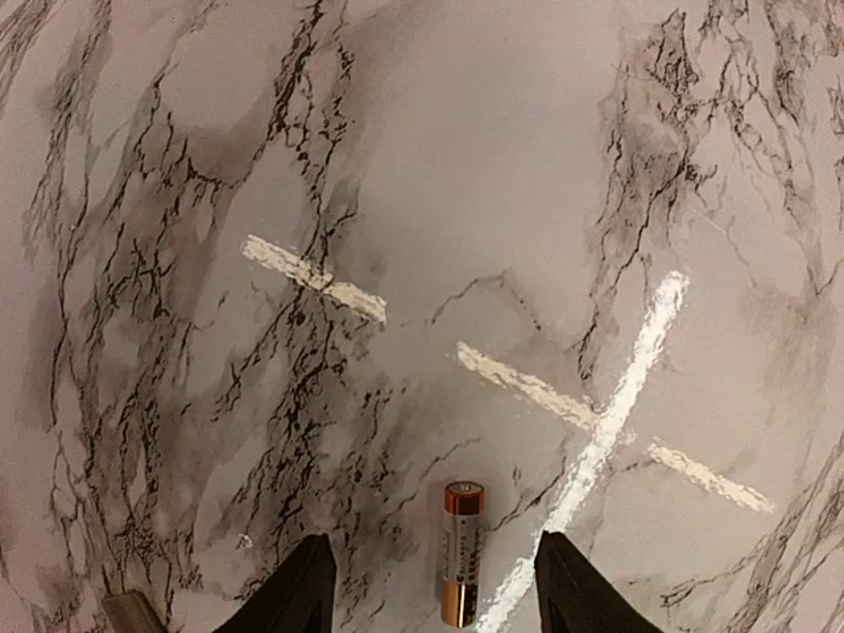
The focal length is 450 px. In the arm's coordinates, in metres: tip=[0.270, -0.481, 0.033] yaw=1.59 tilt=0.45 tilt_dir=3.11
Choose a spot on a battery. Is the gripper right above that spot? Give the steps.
Battery: at (464, 495)
Where the gripper would land: (433, 522)
Error right in the picture: about 0.008 m
Error up in the picture: about 0.011 m
Picture right, in the arm's axes = (cos(yaw), sin(yaw)) = (cos(1.59), sin(1.59)) = (-0.019, 1.000)
Picture up, in the arm's axes = (-sin(yaw), cos(yaw)) = (-1.000, -0.019)
Move = error right * picture right + error up * picture up = 0.008 * (-0.019, 1.000) + 0.011 * (-1.000, -0.019) = (-0.011, 0.008) m
Target = tip + move = (0.270, -0.481) + (-0.011, 0.008) = (0.259, -0.473) m
Distance to move = sqrt((-0.011)^2 + 0.008^2) = 0.014 m
Lined up (within 0.02 m)? 0.014 < 0.02, so yes
